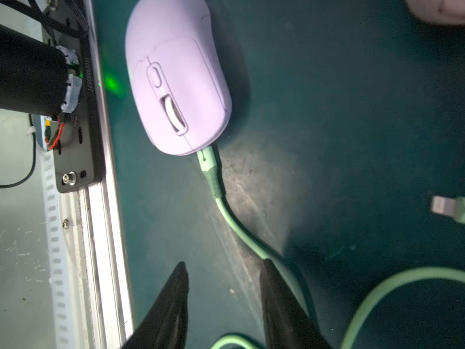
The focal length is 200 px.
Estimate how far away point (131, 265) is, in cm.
16.4
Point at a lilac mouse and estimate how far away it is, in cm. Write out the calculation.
Position in the image: (177, 79)
Edge pixels: (130, 85), (219, 63)
Size in the image = √((219 - 130)² + (85 - 63)²) = 92 px
Physical size ≈ 5.6 cm
Depth = focal length × physical size / size in the image = 200 × 5.6 / 92 = 12.2 cm
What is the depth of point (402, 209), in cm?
8.7
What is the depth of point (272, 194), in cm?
11.3
